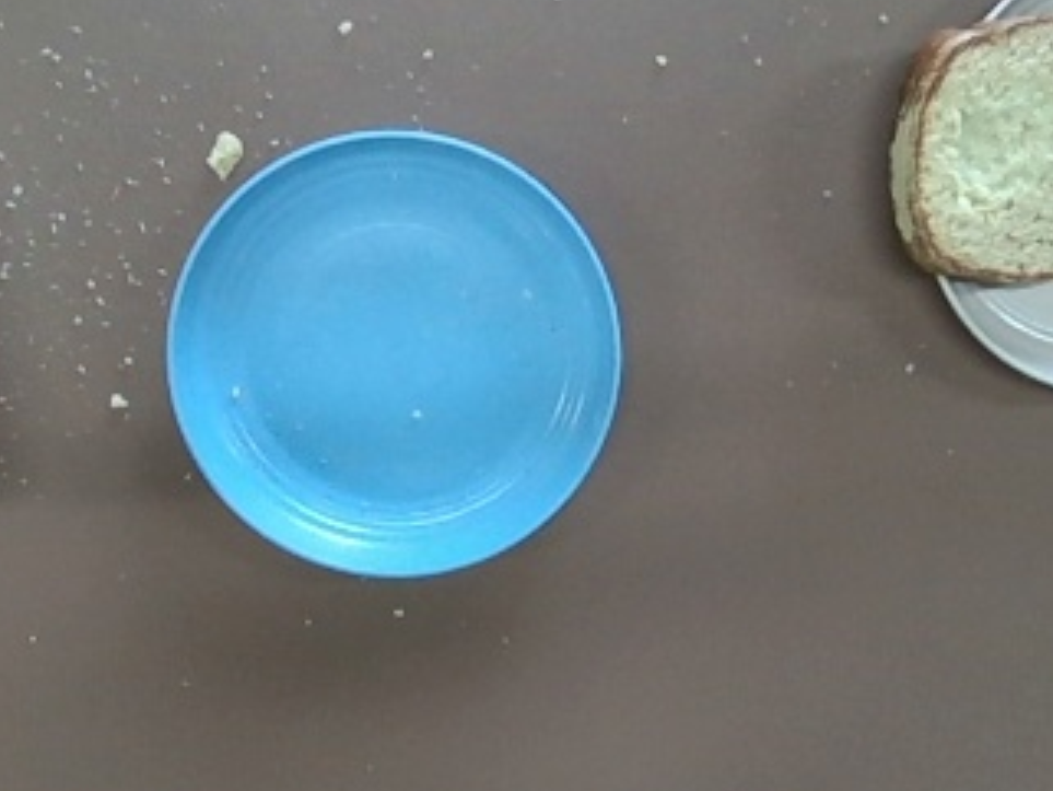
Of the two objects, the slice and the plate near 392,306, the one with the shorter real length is the slice.
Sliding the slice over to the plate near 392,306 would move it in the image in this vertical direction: down.
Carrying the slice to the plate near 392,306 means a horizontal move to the left in the frame.
